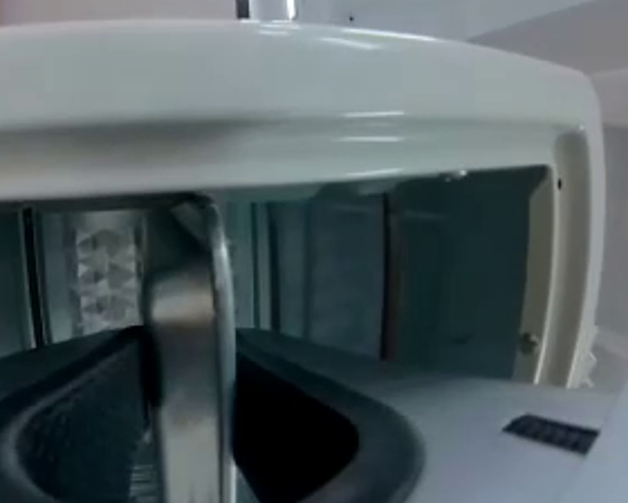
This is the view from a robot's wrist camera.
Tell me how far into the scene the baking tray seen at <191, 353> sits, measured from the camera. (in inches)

3.5

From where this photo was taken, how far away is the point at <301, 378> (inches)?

3.1

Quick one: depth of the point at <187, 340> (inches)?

3.5

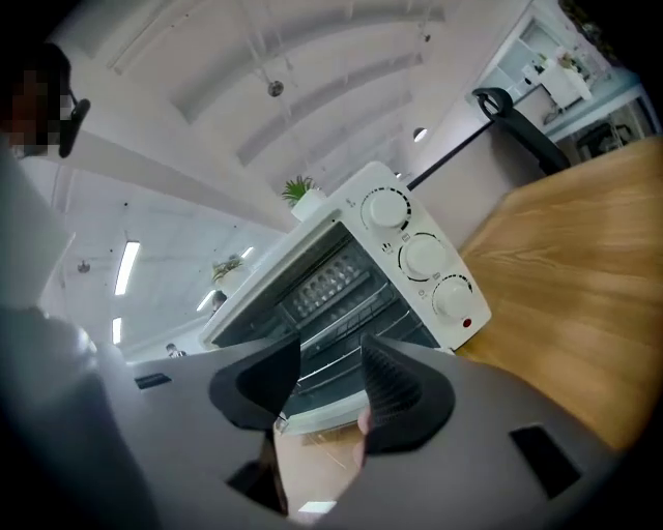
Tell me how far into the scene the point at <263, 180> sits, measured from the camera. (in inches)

127.1

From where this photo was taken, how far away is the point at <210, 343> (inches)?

8.9

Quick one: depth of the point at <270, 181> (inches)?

134.6

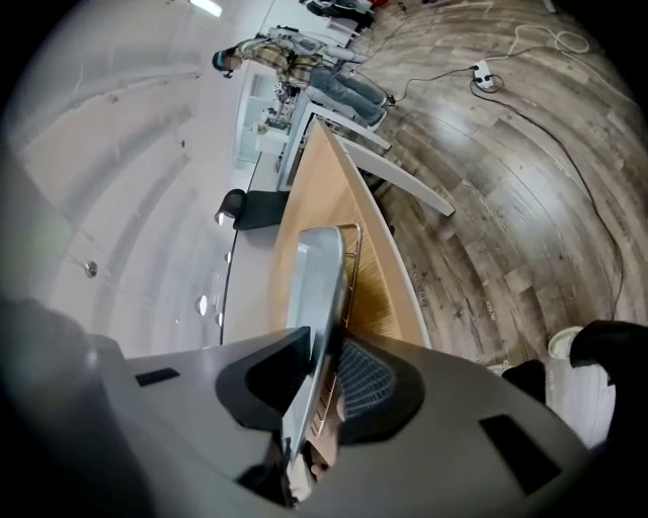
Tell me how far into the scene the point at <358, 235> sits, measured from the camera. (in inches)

5.6

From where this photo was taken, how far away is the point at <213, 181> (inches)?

169.9

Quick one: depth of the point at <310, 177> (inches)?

12.3

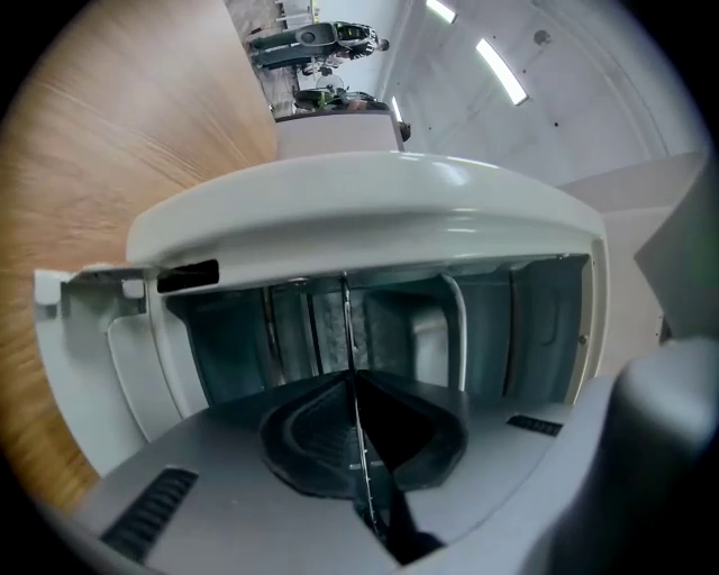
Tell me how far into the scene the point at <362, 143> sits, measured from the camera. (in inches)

10.3

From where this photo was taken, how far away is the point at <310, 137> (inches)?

9.9

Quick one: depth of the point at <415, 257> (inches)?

2.3

